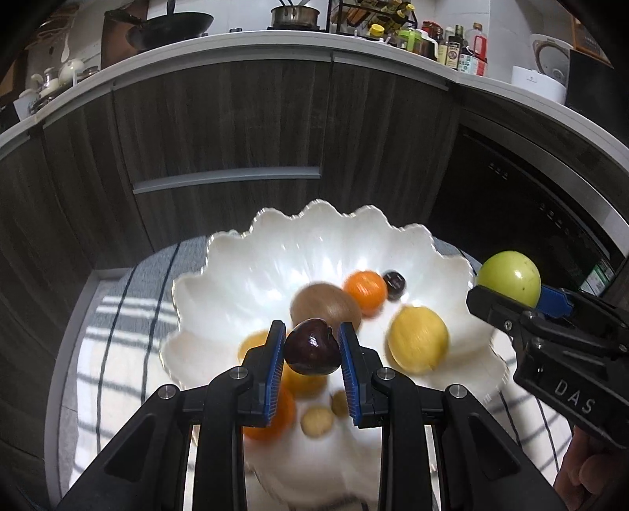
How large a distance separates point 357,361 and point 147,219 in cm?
81.5

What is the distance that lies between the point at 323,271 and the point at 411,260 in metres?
0.102

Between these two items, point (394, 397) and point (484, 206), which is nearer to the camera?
point (394, 397)

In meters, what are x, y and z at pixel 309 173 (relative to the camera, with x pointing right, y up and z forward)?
(-0.007, 0.267, 0.652)

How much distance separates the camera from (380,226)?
0.270 metres

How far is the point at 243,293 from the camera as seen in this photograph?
0.760 feet

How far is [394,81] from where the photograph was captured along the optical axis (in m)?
0.470

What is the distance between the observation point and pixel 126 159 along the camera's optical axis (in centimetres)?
49.4

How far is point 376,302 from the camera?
0.226m

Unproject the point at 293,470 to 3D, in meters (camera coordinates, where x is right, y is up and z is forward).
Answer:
(-0.014, -0.156, 0.137)

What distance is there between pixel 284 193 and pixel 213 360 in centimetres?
58.7

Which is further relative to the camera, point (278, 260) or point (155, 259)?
point (155, 259)

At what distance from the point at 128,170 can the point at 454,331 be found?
2.730 feet

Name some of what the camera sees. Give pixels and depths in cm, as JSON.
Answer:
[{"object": "green apple", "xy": [509, 277], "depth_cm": 10.4}, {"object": "dark plum", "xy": [311, 346], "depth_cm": 10.3}, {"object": "brown kiwi", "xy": [322, 305], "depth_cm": 19.1}, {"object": "white scalloped bowl", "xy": [275, 252], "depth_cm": 25.7}]

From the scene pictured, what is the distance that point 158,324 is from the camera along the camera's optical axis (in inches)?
8.59

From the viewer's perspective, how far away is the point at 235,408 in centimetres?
6.2

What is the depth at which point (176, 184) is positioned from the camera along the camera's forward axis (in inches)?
23.39
